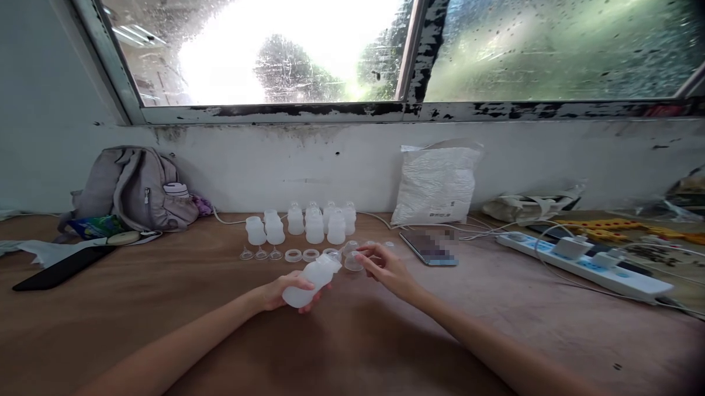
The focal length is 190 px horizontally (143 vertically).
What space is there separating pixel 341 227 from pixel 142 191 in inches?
25.09

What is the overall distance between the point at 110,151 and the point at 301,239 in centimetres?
71.1

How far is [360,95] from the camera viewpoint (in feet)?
16.757

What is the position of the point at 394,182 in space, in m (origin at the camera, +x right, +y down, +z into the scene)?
(0.139, -0.071, 0.716)

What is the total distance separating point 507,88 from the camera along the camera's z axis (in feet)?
2.476

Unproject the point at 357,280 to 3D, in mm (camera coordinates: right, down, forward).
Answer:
(10, 236, 402)

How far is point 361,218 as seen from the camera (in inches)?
28.39

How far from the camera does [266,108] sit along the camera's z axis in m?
0.566

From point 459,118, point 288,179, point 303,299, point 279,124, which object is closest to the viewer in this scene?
point 303,299

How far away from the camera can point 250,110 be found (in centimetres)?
55.9

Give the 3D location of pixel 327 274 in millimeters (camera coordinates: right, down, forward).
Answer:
(-40, 165, 294)

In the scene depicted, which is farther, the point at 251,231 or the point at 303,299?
the point at 251,231

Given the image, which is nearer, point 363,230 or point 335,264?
point 335,264

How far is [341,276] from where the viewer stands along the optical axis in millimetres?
406

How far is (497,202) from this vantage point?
0.778 m

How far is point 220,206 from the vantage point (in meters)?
0.652

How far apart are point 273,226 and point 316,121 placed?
47.6 cm

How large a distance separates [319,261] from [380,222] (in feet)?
1.370

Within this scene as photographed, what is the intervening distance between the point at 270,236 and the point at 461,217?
1.997 ft

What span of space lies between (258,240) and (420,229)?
0.507 meters

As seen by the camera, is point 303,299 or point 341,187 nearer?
point 303,299

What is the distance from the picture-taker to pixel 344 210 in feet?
1.755

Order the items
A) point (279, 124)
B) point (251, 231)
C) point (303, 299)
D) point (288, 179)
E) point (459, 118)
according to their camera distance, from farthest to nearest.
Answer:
point (459, 118), point (288, 179), point (279, 124), point (251, 231), point (303, 299)
